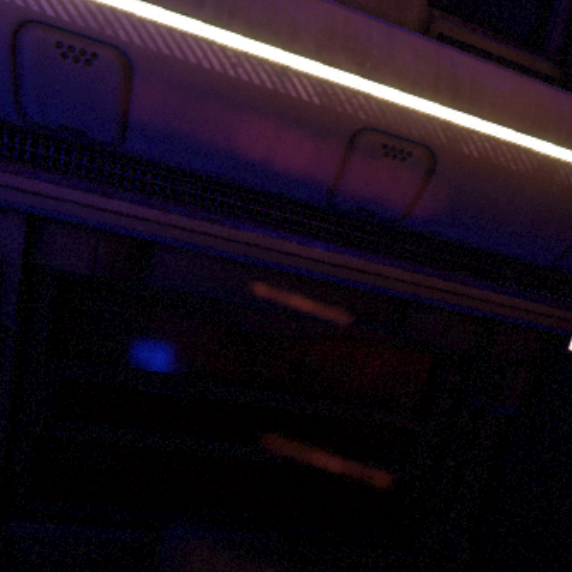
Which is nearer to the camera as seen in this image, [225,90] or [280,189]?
[225,90]

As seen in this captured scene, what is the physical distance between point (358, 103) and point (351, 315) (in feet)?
6.24

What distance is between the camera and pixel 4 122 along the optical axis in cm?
355

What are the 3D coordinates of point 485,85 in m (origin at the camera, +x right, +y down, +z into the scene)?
(1.31, -1.27, 3.77)

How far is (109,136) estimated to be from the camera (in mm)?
3542

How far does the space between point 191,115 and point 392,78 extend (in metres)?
1.25

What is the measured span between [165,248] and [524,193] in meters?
2.69

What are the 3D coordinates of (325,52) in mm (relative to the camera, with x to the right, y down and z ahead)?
(246, -1341, 3499)

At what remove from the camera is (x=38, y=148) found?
3.67 metres

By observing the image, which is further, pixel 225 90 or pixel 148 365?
pixel 148 365

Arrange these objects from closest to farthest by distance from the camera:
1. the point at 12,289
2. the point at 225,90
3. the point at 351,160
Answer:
1. the point at 225,90
2. the point at 351,160
3. the point at 12,289

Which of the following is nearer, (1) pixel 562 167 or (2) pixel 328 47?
(2) pixel 328 47

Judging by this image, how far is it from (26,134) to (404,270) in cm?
263

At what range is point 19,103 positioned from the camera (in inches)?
134

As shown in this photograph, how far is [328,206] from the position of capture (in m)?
3.94

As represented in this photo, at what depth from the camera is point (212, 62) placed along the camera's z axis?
3353mm

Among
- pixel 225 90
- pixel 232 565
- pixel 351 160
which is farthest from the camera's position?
pixel 232 565

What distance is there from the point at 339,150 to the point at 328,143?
0.08 metres

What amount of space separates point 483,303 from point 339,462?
2.07 metres

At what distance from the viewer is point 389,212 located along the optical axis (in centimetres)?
392

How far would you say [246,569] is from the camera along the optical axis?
4723mm

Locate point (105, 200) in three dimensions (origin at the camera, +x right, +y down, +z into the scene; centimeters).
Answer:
(-113, -51, 366)

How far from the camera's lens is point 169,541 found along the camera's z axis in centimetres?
461
